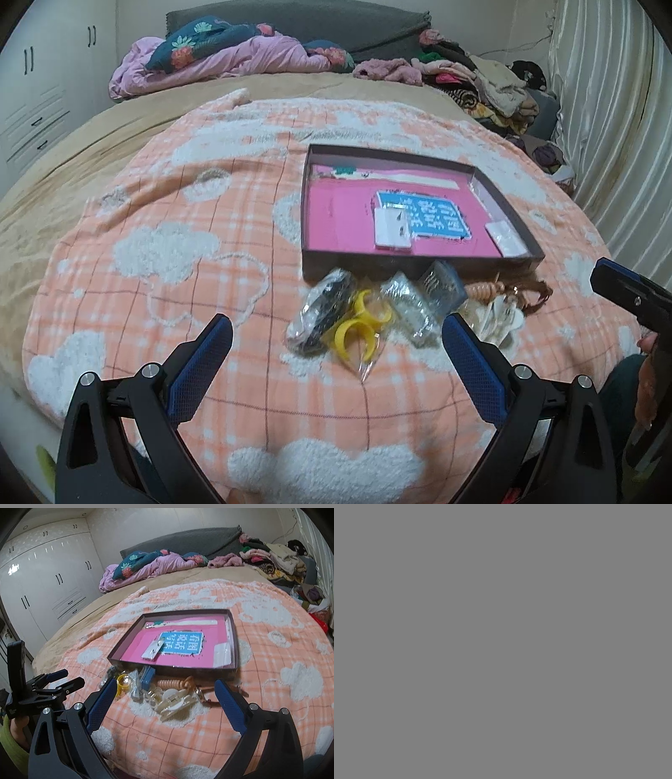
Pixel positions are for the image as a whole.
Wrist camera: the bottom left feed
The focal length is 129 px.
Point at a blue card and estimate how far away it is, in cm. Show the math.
Position in the image: (183, 643)
Endpoints: (164, 642), (202, 643)
Span in pixels = √((202 - 164)² + (643 - 642)²) = 38 px
Real span ≈ 10.3 cm
Distance = focal length × real span / span in pixels = 129 × 10.3 / 38 = 35.0 cm
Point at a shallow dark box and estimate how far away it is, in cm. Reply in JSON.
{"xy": [173, 670], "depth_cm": 24.2}
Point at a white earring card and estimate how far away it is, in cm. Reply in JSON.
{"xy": [152, 652], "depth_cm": 32.2}
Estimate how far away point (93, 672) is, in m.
0.338
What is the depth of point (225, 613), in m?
0.356
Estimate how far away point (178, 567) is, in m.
1.307
